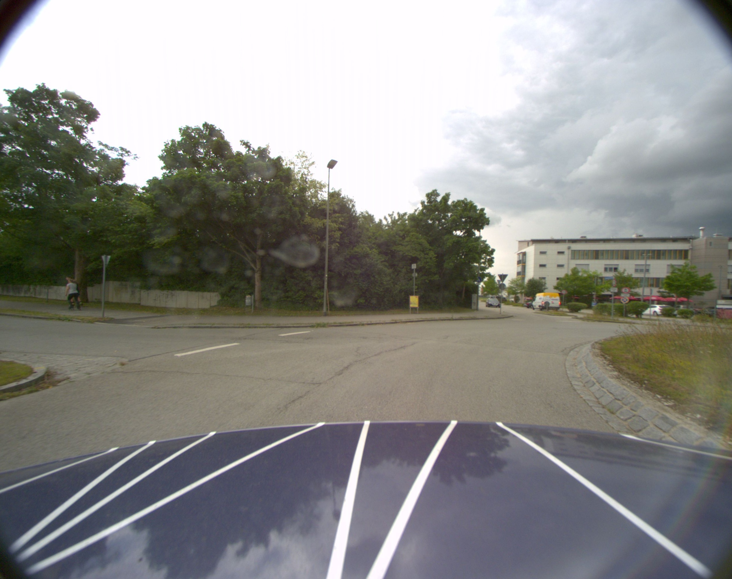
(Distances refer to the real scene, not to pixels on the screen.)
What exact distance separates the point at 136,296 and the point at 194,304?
7.16 m

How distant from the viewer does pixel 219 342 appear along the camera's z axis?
804 centimetres

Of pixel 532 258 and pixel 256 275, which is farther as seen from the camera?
pixel 532 258

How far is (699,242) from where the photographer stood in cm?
4872

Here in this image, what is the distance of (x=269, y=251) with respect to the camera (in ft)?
61.2

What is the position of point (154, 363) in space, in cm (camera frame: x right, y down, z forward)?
(-466, 156, 562)

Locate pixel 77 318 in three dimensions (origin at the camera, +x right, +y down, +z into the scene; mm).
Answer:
(-13216, 1192, 11717)

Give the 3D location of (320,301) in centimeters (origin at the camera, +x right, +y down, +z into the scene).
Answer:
(-294, 60, 1621)

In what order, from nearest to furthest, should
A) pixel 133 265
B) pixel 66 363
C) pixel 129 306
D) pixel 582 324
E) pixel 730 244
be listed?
pixel 66 363 → pixel 582 324 → pixel 129 306 → pixel 133 265 → pixel 730 244

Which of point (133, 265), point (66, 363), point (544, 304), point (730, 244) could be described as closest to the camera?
point (66, 363)

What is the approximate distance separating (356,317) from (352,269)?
3757 millimetres

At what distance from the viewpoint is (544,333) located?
1107 centimetres

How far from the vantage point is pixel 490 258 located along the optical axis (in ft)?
85.7

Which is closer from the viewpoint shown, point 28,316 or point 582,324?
point 28,316

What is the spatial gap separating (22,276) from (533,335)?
1571 inches

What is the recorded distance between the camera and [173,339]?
27.3 ft

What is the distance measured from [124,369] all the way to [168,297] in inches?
599

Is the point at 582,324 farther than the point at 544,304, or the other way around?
the point at 544,304

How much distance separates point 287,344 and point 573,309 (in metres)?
37.8

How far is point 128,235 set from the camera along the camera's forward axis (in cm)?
1432

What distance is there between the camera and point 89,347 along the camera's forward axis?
6.90m

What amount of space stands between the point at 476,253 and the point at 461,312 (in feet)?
16.1

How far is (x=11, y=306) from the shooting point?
50.9 ft
